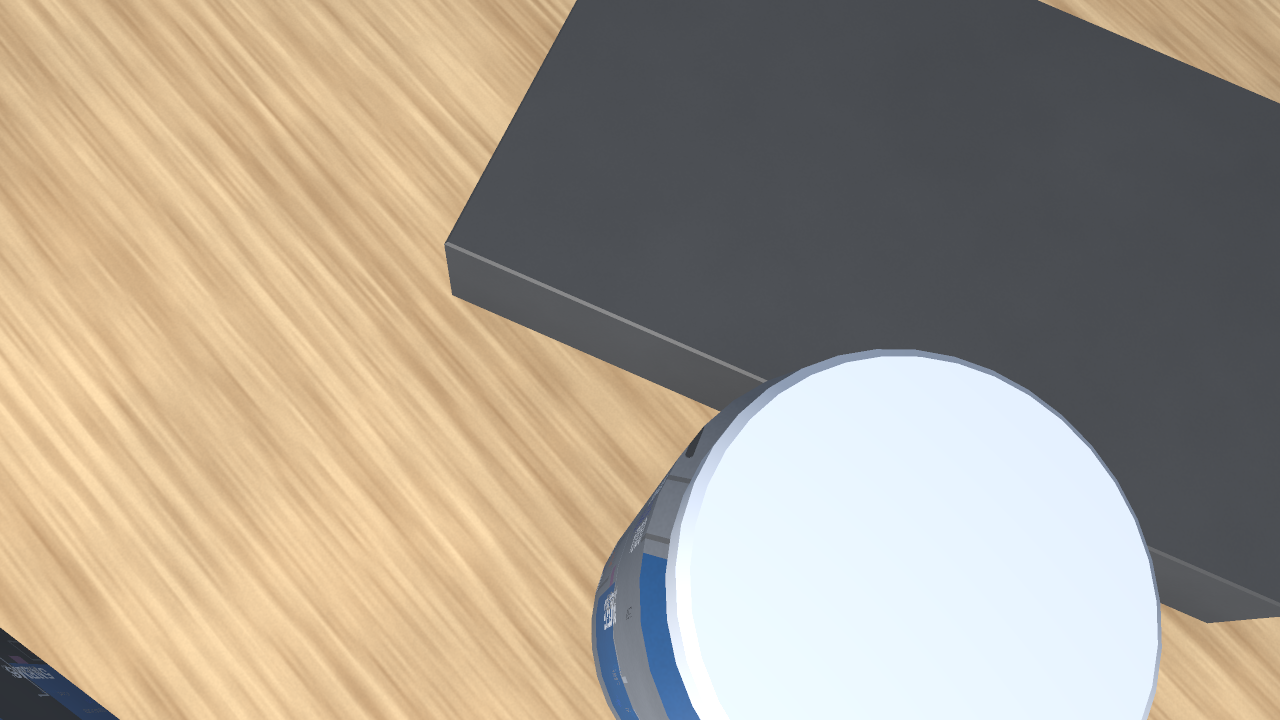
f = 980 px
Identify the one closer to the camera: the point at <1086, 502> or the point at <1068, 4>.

The point at <1086, 502>

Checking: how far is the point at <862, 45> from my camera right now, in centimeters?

31.3 centimeters

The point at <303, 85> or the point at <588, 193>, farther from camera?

The point at <303, 85>

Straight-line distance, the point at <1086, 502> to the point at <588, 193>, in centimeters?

16.5 centimeters

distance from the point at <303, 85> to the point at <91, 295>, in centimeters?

9.5 centimeters

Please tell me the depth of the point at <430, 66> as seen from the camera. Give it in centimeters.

33.7 centimeters

